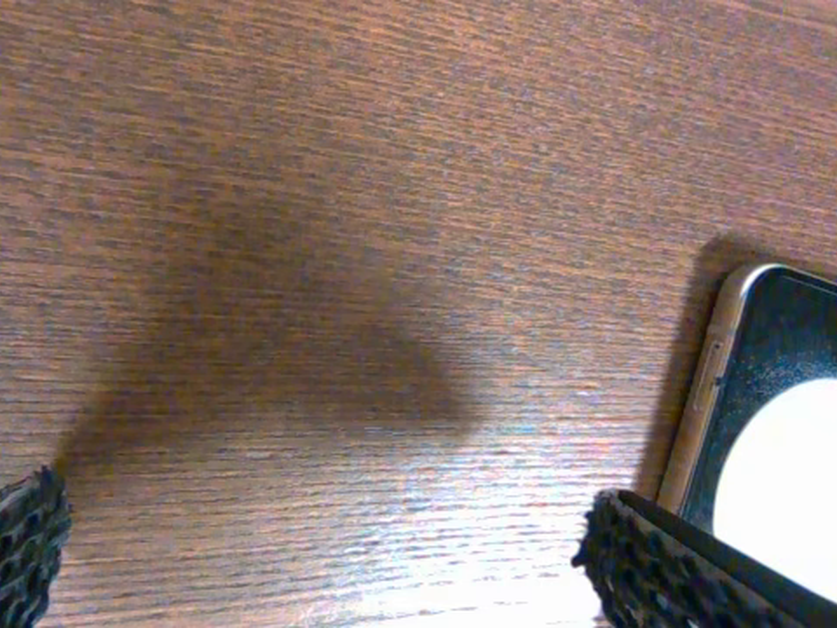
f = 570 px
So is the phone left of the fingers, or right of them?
Right for the phone.
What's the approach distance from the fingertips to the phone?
3.0 cm more.
